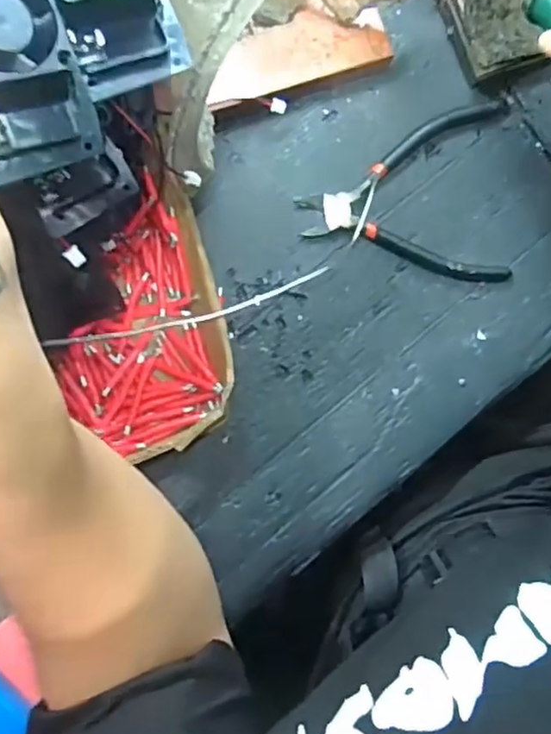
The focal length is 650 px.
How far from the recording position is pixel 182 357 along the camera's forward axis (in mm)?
419

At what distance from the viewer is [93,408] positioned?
401mm

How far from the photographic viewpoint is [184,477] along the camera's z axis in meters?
0.43

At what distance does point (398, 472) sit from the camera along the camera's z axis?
43.5 cm

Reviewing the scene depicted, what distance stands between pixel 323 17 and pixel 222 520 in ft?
1.12

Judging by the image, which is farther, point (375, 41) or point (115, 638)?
point (375, 41)

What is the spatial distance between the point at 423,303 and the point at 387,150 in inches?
4.25

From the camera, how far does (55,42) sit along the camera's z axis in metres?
0.24

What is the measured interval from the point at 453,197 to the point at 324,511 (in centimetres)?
23.4

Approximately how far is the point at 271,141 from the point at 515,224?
0.595ft

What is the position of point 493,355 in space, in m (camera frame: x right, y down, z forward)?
(0.152, -0.008, 0.444)

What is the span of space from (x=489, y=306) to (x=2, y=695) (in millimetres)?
392

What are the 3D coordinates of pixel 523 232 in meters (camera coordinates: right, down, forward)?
(0.177, -0.096, 0.448)

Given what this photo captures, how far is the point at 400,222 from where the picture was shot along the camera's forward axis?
44.3 centimetres

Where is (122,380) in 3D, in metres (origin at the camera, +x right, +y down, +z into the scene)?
(-0.093, 0.008, 0.412)

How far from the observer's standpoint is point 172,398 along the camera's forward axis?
41.1 centimetres

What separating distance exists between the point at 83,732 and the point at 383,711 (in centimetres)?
13.3

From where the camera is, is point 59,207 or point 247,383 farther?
point 247,383

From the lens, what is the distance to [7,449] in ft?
0.71

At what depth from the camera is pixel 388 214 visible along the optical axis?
1.451ft

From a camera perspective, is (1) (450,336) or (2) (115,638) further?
(1) (450,336)
